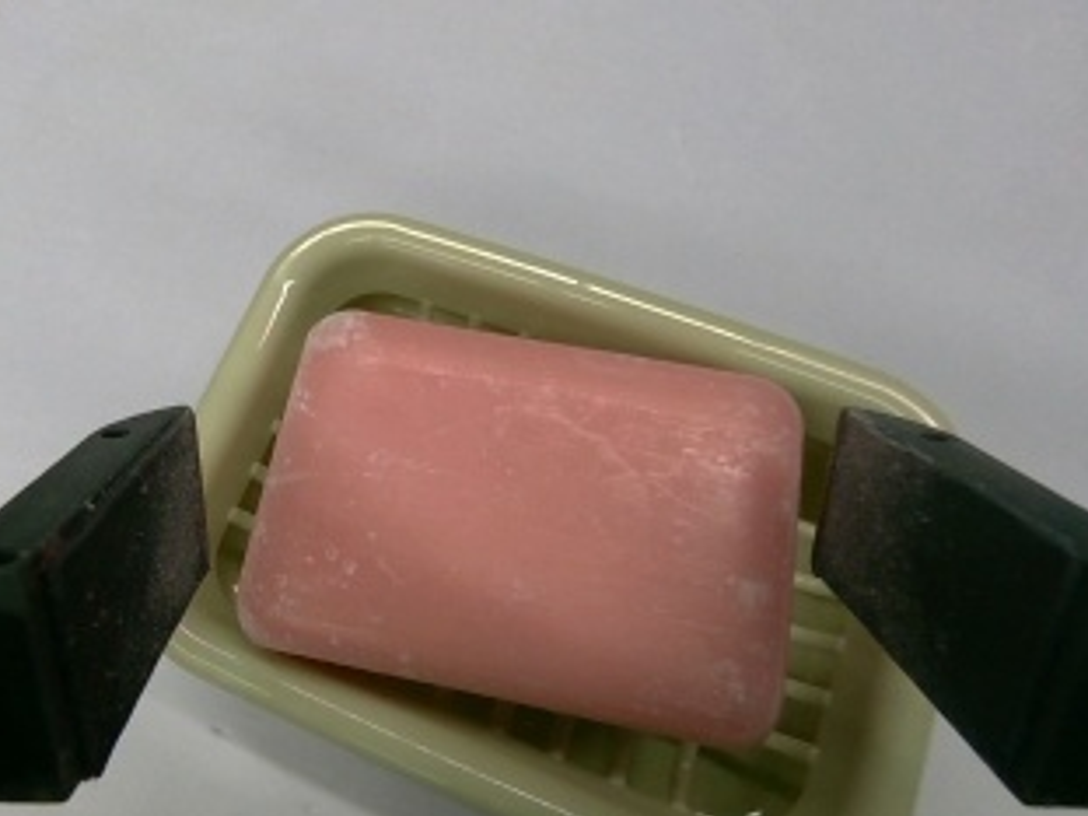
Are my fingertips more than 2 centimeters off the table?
yes

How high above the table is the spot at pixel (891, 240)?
0.0 centimeters

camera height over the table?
15.1 centimeters

